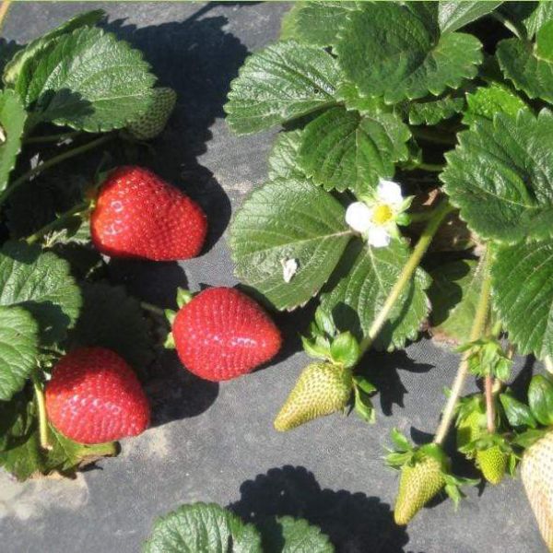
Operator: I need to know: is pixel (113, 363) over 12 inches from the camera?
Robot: yes
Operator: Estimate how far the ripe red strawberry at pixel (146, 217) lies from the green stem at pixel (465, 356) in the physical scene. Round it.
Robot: About 5 inches.
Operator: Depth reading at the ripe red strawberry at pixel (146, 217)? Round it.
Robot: Looks like 21 inches.
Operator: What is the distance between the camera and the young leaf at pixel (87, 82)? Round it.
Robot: Around 21 inches.
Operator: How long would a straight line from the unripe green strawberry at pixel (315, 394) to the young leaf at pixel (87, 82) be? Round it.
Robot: It's about 6 inches.
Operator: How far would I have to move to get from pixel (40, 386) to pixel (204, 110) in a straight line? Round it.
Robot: My estimate is 6 inches.
